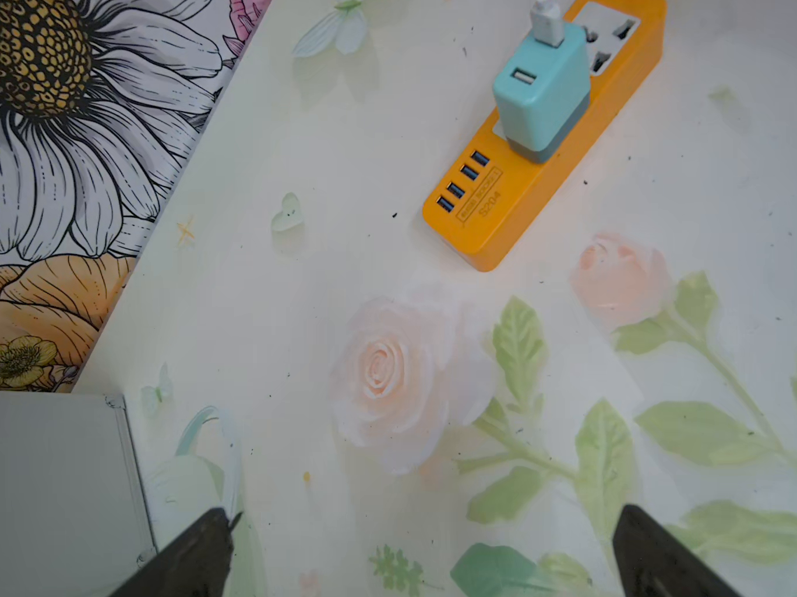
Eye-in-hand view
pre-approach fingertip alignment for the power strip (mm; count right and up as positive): (36, 42)
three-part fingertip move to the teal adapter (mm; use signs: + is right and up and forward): (50, 93, 132)
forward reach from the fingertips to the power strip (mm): 164
